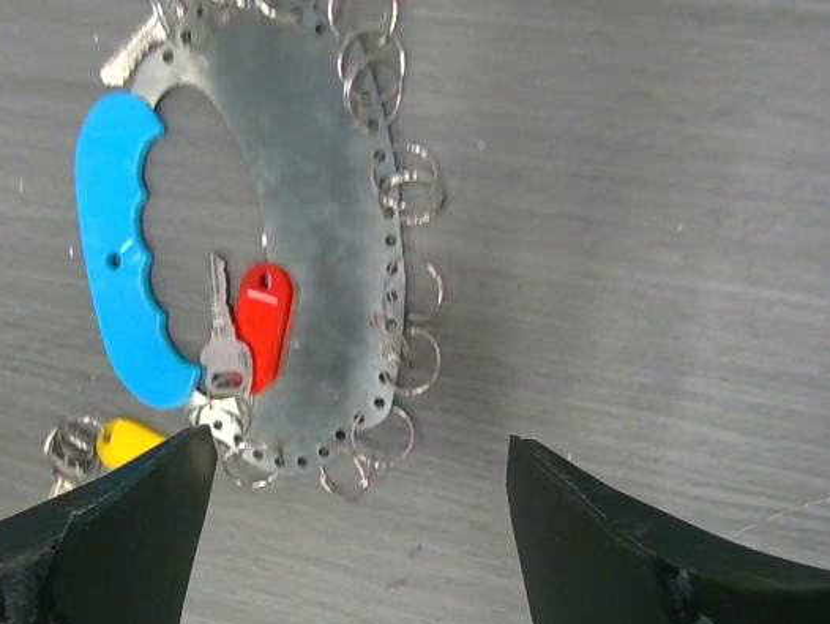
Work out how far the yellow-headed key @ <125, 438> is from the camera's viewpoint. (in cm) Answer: 24.5
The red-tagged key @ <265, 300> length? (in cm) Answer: 3.8
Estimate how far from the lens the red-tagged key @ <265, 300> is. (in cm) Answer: 22.2
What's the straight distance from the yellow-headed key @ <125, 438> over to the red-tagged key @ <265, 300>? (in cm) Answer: 8.2
